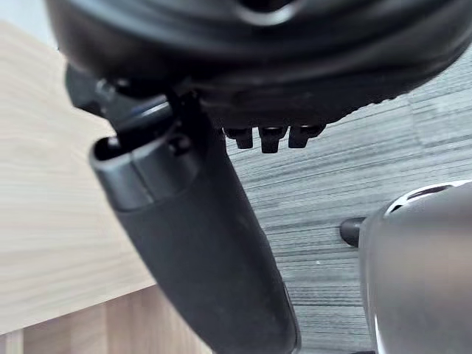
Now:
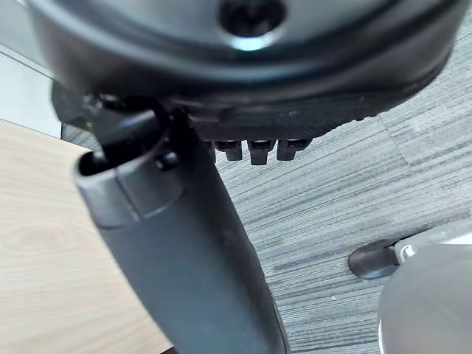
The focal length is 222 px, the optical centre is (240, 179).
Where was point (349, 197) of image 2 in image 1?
[354, 170]
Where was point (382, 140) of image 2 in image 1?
[402, 115]
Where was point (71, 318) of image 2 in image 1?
[58, 241]
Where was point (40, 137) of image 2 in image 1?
[35, 42]
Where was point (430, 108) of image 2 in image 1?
[459, 89]
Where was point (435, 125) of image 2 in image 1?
[459, 108]
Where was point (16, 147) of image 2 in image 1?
[8, 47]
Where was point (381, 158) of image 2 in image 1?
[396, 134]
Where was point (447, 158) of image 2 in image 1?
[462, 144]
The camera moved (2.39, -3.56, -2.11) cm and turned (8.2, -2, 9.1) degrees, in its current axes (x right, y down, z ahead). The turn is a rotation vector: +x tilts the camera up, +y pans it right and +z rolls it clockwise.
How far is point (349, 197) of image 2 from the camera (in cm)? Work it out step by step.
In image 1: (354, 170)
Lens distortion: small
Corrected for the turn = (354, 170) rotated by (-8.2, 2, -9.1) degrees = (363, 183)
Parallax in x = 363 - 349 = 14 px
Pixels from centre = 363 - 240 = 123 px
Depth = (focal length * move right - pixels from centre * move ahead) / parallax = (222 * 2.39 - 123 * (-2.11)) / 14 = (530.58 - (-259.53)) / 14 = 790.11 / 14 = 56.4 cm
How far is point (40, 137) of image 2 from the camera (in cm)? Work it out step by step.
In image 1: (35, 42)
Lens distortion: too large to triangulate
Estimated depth: about 39.8 cm
